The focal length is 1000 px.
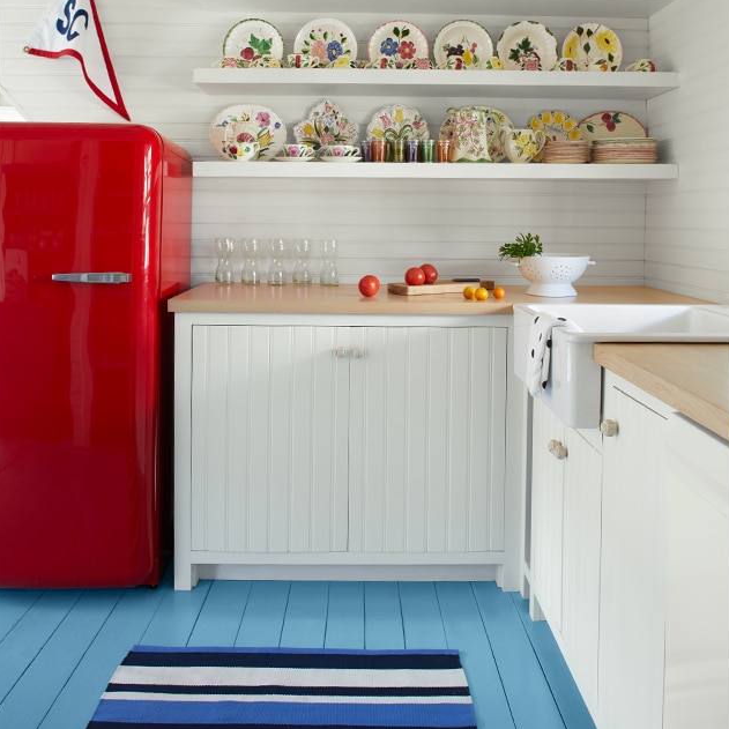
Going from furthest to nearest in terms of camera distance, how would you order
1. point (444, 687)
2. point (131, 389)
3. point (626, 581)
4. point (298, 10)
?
point (298, 10) > point (131, 389) > point (444, 687) > point (626, 581)

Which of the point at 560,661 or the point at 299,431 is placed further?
the point at 299,431

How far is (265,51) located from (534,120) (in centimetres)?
102

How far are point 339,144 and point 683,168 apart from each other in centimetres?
120

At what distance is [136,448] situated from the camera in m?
3.03

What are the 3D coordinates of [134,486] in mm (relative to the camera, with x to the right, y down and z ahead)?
(-702, 374, 3043)

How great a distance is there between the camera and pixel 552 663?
103 inches

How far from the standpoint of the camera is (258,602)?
3.08m

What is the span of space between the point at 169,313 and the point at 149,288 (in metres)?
0.30

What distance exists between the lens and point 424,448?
312 centimetres

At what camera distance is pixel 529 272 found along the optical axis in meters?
3.31

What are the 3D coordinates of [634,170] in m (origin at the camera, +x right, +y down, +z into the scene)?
(0.94, -0.67, 3.44)

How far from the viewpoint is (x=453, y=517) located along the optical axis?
3151 millimetres

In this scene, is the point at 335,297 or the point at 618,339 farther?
the point at 335,297

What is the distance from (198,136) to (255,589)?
1676 mm

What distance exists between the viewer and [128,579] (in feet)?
10.1

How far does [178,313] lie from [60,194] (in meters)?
0.49

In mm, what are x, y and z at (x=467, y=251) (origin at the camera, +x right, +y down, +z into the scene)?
(386, -425, 3735)

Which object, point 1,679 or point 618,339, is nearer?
point 618,339

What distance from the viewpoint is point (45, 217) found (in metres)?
2.94

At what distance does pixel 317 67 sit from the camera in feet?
11.7

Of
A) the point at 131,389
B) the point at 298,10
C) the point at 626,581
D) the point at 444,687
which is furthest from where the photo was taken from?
the point at 298,10

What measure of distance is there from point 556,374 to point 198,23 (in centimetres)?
215
